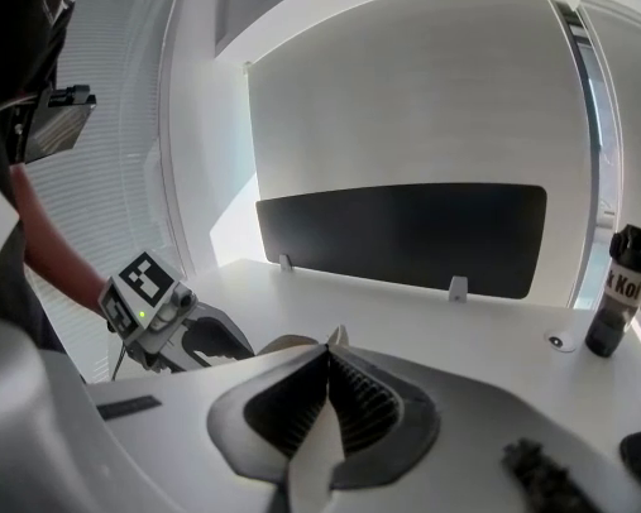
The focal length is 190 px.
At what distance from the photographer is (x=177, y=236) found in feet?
2.171

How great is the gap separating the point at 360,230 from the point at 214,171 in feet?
2.340

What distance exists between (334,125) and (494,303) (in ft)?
2.313

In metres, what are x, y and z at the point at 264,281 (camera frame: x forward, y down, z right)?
(0.618, 0.082, -0.184)

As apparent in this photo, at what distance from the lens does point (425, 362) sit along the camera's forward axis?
0.247 m

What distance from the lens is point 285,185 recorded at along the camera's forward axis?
78.1 centimetres

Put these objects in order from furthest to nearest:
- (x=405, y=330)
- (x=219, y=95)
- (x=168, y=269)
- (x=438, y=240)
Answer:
(x=219, y=95)
(x=438, y=240)
(x=405, y=330)
(x=168, y=269)

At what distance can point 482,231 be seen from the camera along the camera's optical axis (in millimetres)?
296

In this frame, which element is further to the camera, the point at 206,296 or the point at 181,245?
the point at 181,245

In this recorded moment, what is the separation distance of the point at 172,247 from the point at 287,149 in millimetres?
609

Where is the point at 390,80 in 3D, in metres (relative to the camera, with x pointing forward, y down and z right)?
(0.432, -0.542, 0.208)

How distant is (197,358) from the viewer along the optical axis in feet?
0.617

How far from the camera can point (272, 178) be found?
81.2cm

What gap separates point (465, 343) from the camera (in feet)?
0.842

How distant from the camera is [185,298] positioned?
0.699 feet

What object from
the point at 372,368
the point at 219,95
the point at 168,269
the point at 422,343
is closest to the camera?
the point at 372,368

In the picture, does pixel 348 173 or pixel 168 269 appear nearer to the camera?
pixel 168 269

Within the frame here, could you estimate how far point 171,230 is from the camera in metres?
0.648

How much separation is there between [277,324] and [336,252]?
0.800 feet

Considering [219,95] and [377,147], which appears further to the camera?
[219,95]

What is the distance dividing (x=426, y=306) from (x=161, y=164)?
983 mm

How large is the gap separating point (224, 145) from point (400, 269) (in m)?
0.897

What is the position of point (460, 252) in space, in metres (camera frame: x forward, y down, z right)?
(0.335, -0.007, 0.287)
